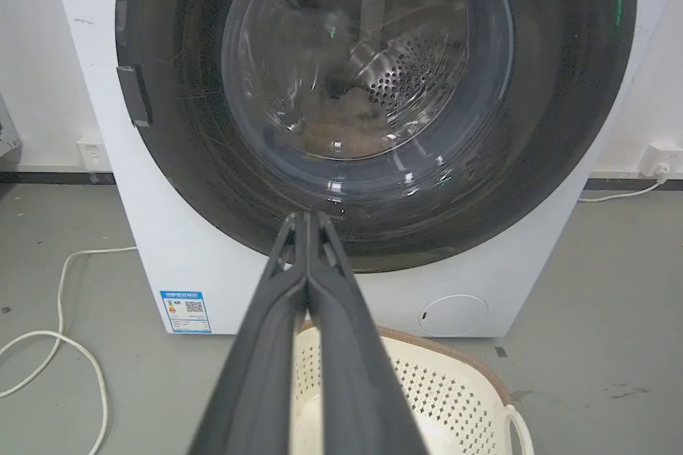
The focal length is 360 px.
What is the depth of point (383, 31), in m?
0.391
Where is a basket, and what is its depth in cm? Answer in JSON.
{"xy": [465, 414], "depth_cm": 48.9}
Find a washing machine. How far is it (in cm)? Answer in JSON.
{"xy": [381, 85], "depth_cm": 42.6}
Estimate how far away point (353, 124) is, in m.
0.455
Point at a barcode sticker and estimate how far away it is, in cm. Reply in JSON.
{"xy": [183, 302], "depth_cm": 58.9}
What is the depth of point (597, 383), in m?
0.594
